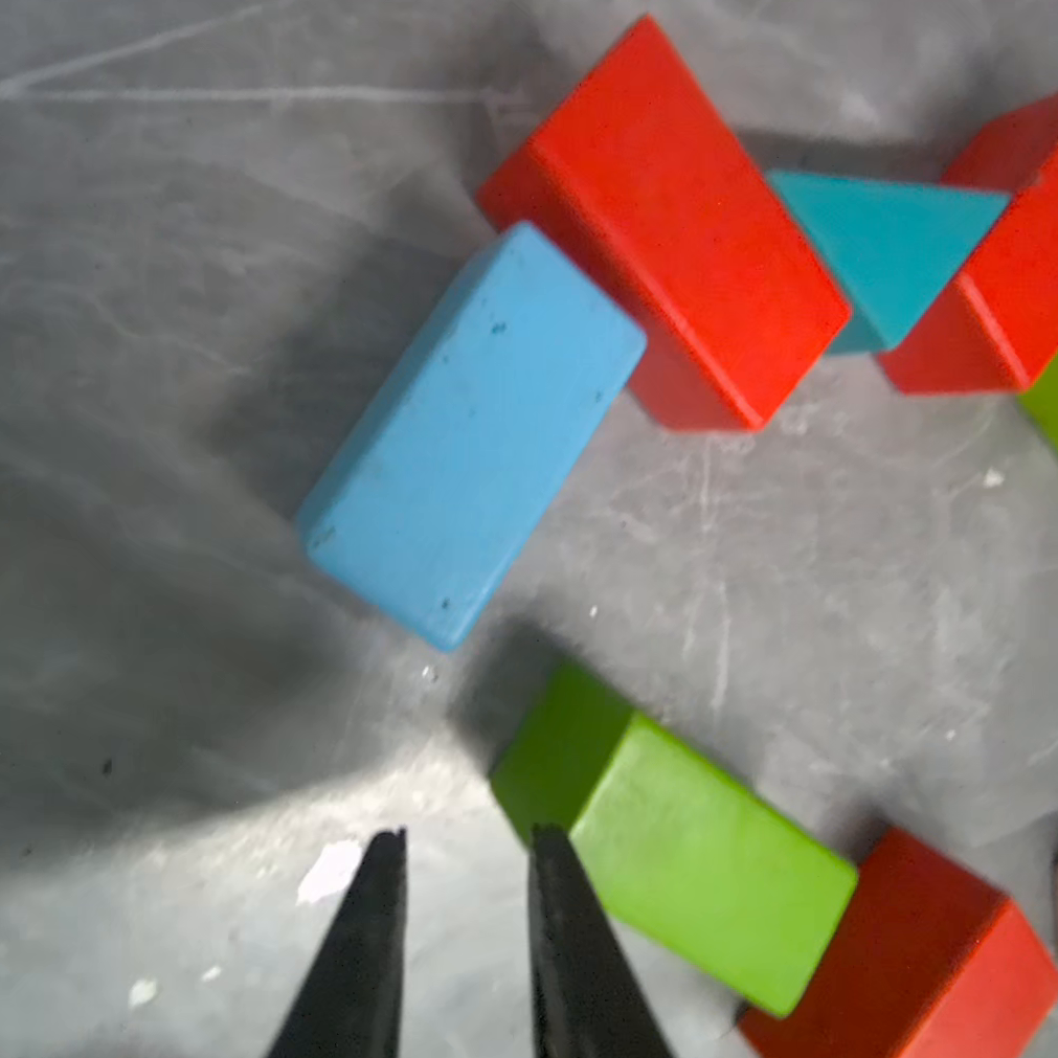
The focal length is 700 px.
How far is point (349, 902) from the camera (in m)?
0.079
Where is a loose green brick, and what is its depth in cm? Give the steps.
Location: (675, 857)
Edge pixels: (515, 736), (824, 953)
Size in the image = sqrt((824 - 515)^2 + (953 - 736)^2) = 378 px
Real size ≈ 6.7 cm
Distance from the camera = focal length * real size / size in the image = 700 * 6.7 / 378 = 12.4 cm
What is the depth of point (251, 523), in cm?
12.4
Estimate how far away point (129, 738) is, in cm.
12.0
